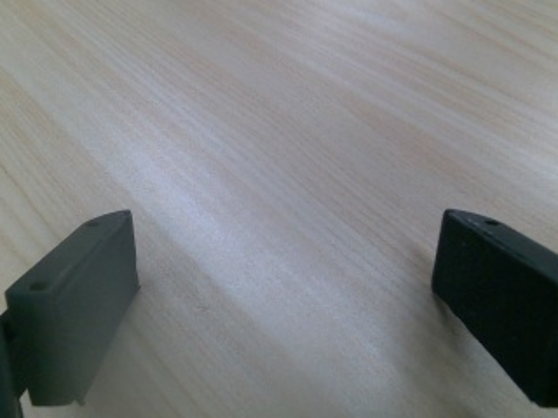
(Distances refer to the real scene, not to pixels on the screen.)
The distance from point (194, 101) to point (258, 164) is 3.6 centimetres.
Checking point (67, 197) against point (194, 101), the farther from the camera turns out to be point (194, 101).
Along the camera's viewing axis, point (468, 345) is 9.9 centimetres out.
